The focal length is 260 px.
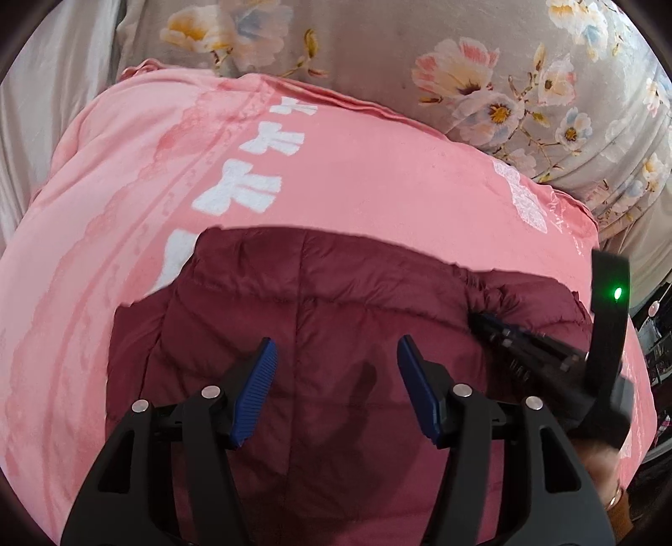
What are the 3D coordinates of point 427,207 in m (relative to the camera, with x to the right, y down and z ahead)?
(0.136, -0.099, 0.360)

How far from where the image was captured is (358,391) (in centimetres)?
13.2

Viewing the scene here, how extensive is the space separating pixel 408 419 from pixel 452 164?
496 millimetres

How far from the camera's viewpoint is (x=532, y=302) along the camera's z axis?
218mm

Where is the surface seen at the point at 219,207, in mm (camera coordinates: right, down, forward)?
(-127, -73, 258)

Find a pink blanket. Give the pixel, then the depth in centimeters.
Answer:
(378, 177), 37.7 centimeters

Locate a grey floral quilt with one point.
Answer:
[484, 75]

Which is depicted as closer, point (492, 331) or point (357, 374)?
point (357, 374)

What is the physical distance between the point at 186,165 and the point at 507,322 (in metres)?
0.430

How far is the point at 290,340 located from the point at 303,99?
536mm

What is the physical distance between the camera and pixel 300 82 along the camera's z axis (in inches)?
17.91

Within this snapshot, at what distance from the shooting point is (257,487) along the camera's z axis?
0.087 metres

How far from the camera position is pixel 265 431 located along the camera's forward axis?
110mm

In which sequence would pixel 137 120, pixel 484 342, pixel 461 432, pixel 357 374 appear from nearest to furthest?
pixel 461 432 < pixel 357 374 < pixel 484 342 < pixel 137 120

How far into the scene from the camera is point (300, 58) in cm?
40.4

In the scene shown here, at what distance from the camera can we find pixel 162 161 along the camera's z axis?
29.0cm

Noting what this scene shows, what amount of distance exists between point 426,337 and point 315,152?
13.07 inches

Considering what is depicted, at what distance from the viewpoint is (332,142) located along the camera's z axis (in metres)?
0.407

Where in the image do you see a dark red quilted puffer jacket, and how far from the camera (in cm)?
(336, 302), 16.9 cm

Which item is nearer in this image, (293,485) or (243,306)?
(293,485)
